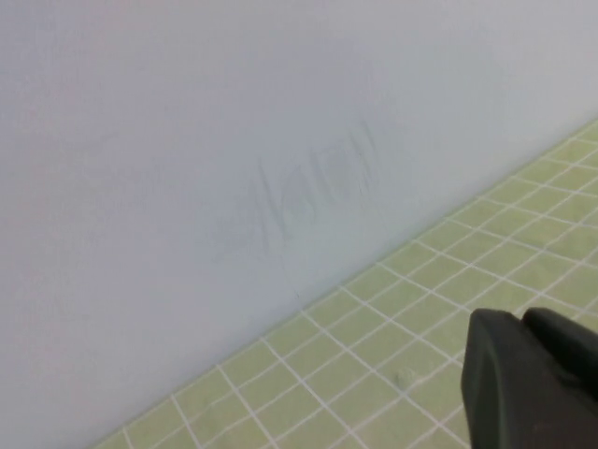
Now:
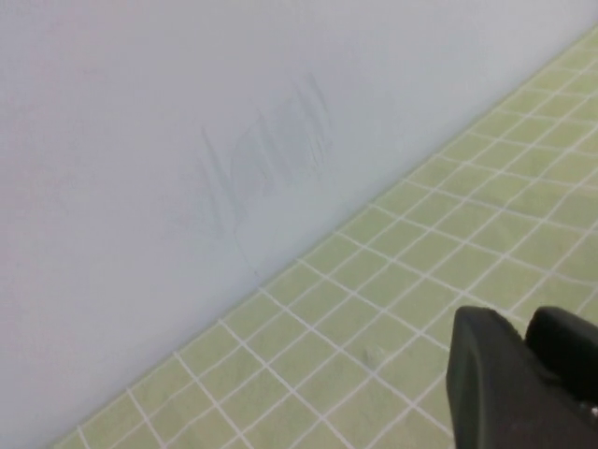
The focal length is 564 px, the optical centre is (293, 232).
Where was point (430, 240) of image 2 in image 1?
[468, 275]
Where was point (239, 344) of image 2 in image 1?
[278, 360]
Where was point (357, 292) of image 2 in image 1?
[393, 319]
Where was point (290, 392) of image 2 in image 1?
[322, 406]
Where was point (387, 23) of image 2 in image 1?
[438, 71]
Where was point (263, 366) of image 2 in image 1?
[298, 381]
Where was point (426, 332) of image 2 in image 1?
[458, 359]
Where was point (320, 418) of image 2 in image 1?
[348, 432]
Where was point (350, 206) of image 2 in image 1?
[394, 240]
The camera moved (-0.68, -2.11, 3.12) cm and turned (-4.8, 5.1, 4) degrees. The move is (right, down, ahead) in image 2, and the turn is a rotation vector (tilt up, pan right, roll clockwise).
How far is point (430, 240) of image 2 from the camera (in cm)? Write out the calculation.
Same point in image 1: (468, 275)
Lens distortion: small
With the camera's turn undone = (468, 275) rotated by (4.8, -5.1, -4) degrees = (415, 217)
Disparity in y = 217 - 240 = -23 px
Pixels from centre = 217 - 232 = -15 px
Depth = (focal length · move down - pixels from centre · move ahead) / disparity = (564 · (-2.11) - (-15) · 3.12) / (-23) = (-1190.04 - (-46.8)) / (-23) = -1143.24 / (-23) = 49.7 cm
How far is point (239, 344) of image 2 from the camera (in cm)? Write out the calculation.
Same point in image 1: (278, 360)
Lens distortion: small
With the camera's turn undone = (278, 360) rotated by (4.8, -5.1, -4) degrees = (235, 314)
Disparity in y = 314 - 344 = -30 px
Pixels from centre = 314 - 232 = 82 px
Depth = (focal length · move down - pixels from centre · move ahead) / disparity = (564 · (-2.11) - 82 · 3.12) / (-30) = (-1190.04 - 255.84) / (-30) = -1445.88 / (-30) = 48.2 cm
